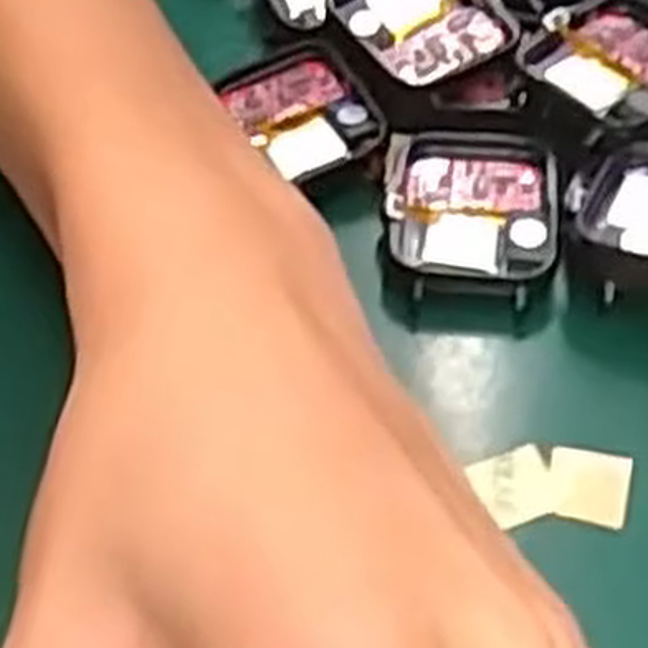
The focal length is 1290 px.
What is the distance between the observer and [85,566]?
0.197 metres

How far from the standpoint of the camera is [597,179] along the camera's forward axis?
0.294 meters

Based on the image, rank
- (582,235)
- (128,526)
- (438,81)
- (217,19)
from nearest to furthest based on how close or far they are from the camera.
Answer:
(128,526) → (582,235) → (438,81) → (217,19)

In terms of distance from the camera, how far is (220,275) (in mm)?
230

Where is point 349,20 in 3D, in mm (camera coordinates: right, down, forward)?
(6, -75, 319)

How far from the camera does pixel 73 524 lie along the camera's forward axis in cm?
20.1

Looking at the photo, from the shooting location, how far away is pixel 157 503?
19.5cm

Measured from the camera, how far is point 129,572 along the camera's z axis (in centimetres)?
19.3

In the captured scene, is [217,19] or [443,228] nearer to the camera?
[443,228]

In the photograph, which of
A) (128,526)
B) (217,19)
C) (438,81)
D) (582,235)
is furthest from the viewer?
(217,19)

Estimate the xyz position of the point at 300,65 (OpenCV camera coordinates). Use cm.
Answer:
(-0.6, -6.5, 32.3)

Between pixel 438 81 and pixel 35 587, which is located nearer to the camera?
pixel 35 587

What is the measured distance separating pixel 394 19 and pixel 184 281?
0.124 m

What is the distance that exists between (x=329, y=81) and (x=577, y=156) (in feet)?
0.209

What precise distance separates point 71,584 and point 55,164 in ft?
0.291

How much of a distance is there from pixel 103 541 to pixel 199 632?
0.026 metres

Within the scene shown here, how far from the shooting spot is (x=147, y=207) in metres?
0.238

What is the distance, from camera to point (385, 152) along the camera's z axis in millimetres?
307

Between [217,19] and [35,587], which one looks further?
[217,19]

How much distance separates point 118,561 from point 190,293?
51 mm

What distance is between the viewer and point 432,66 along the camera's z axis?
314 millimetres

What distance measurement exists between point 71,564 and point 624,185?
0.154 metres

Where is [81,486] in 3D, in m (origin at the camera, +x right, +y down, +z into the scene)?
(-0.038, 0.026, 0.204)
